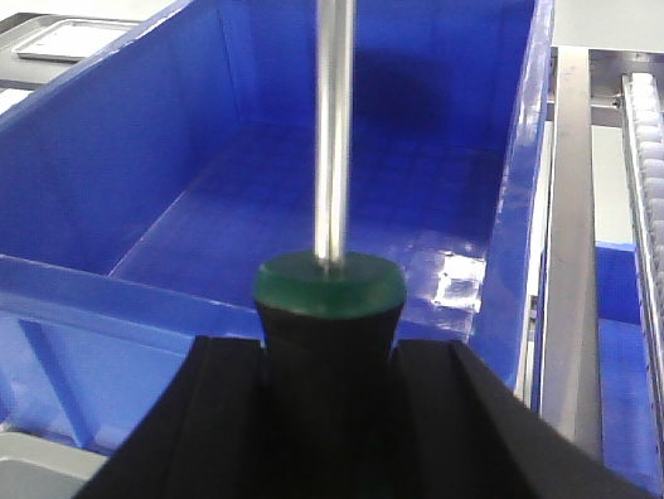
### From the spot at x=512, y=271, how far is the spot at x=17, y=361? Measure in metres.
It comes to 0.279 m.

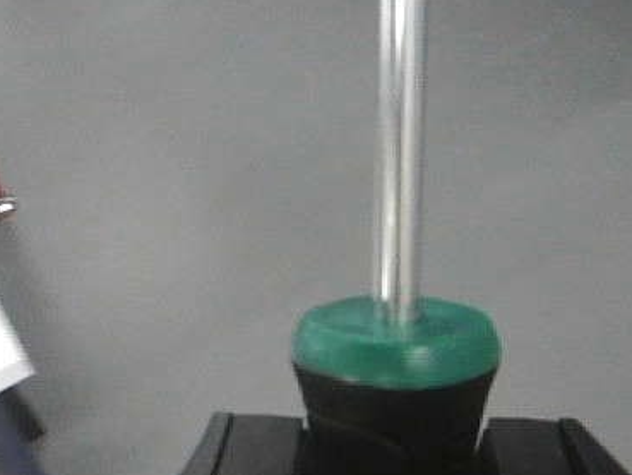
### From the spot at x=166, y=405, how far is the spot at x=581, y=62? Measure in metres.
It comes to 1.337 m.

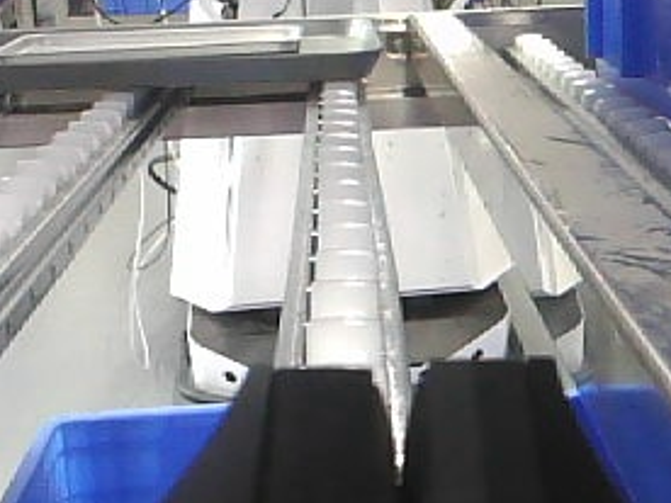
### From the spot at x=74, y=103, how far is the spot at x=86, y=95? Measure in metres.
It comes to 0.010 m.

